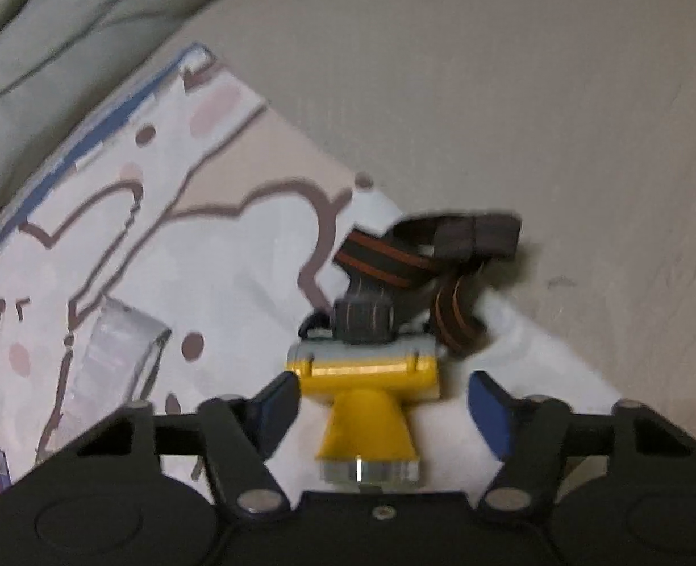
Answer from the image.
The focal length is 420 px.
The surface at (316,137) and the surface at (169,1) differ in depth, and the closer of them is the surface at (316,137).
The surface at (484,322) and the surface at (232,150) differ in depth, and the closer of them is the surface at (484,322).
The surface at (412,178) and the surface at (426,381) differ in depth, and the closer of them is the surface at (426,381).
The segment joining the surface at (412,178) and the surface at (316,137) has a length of 4 inches.
Along the camera's viewing axis, the surface at (382,373) is 8 inches out.
The vector from the surface at (426,381) to the surface at (484,322) has a length of 2 inches.
